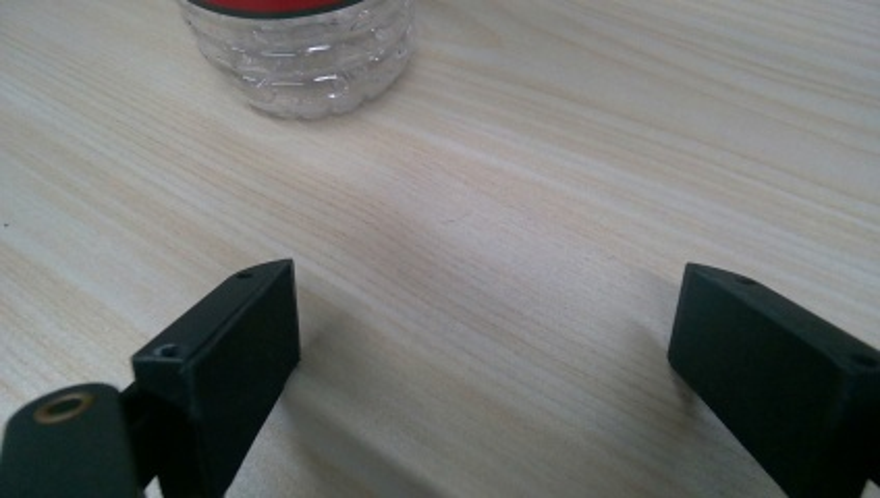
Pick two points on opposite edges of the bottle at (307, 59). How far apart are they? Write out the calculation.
Physical size ≈ 5.4 cm
Endpoints: (208, 59), (407, 59)
Apparent size = 407 - 208 = 199 px
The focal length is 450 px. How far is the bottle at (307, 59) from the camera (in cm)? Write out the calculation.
Distance = focal length * physical size / apparent size = 450 * 5.4 / 199 = 12.2 cm
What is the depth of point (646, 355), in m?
0.101
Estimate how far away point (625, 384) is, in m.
0.098
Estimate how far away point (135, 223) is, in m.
0.118
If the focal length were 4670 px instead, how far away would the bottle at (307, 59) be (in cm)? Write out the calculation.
Distance = focal length * physical size / apparent size = 4670 * 5.4 / 199 = 126.7 cm
